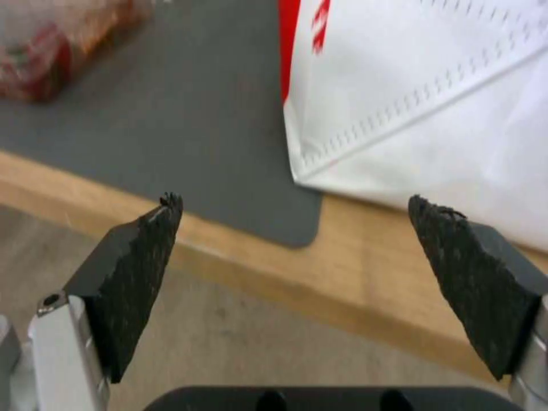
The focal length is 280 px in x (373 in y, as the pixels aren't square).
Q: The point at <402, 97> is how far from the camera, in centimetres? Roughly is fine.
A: About 15 cm.
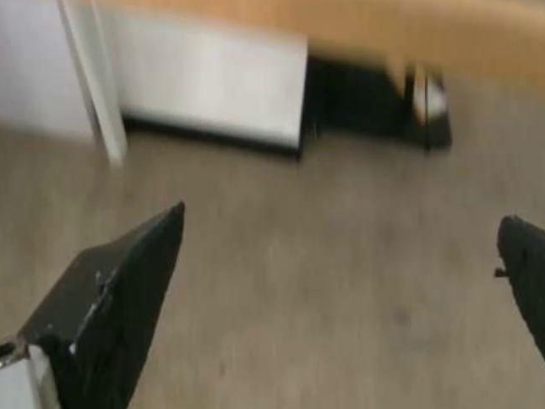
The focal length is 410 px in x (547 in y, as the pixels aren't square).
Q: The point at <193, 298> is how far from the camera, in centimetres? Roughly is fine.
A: About 81 cm.
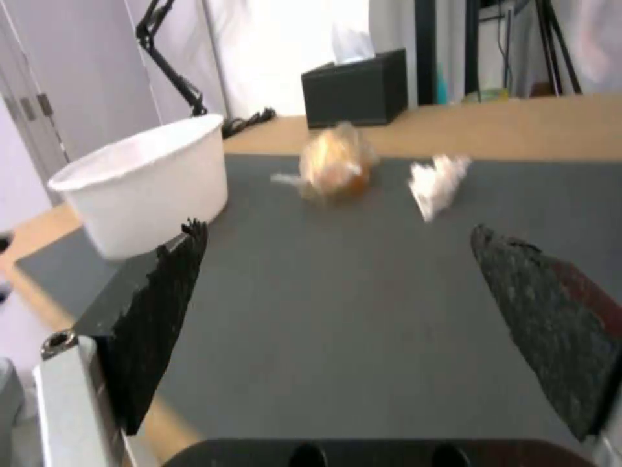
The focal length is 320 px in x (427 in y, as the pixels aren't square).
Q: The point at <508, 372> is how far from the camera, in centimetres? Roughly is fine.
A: About 19 cm.
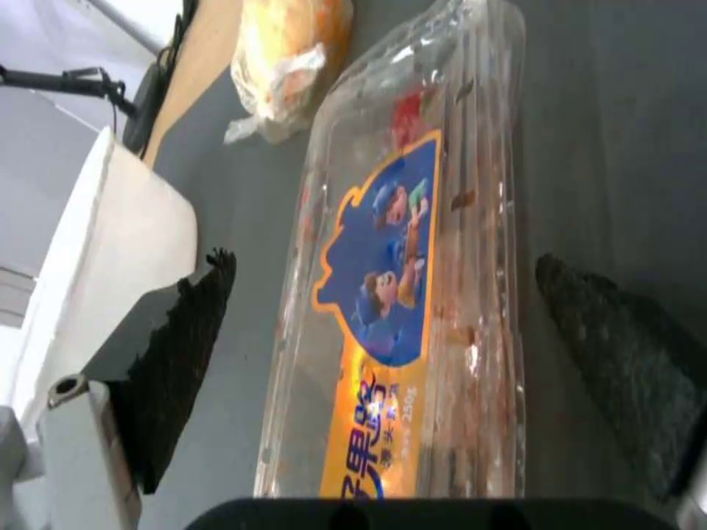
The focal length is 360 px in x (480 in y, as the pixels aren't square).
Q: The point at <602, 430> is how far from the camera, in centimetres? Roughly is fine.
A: About 10 cm.
